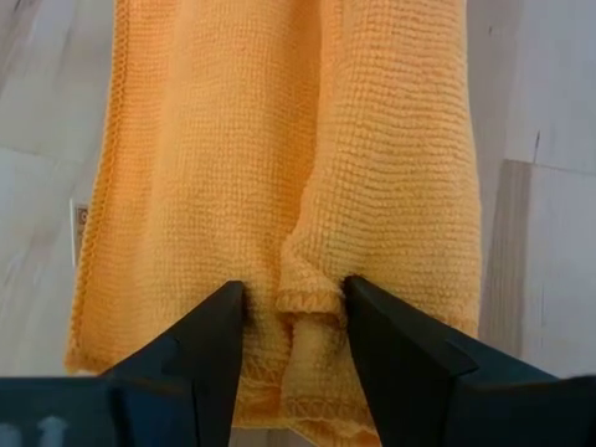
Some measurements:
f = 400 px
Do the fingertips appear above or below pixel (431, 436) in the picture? above
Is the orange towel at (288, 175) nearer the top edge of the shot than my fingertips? yes
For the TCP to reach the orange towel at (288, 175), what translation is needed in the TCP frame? 1 mm to the left, 31 mm up, 13 mm forward
